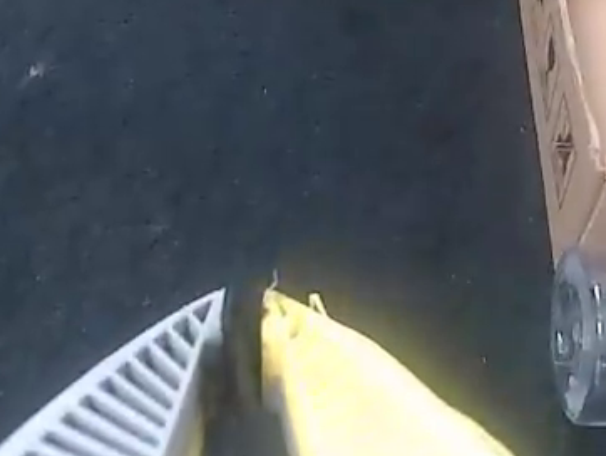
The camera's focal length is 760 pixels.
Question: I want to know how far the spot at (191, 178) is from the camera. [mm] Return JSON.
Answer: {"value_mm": 246}

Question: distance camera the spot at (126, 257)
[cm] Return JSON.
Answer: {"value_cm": 23}

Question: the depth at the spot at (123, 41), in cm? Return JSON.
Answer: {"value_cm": 29}

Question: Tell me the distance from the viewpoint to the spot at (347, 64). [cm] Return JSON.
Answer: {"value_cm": 27}

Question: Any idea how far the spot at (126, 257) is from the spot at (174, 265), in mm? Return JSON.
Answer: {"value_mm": 16}

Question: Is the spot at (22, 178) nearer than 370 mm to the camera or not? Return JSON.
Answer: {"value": true}

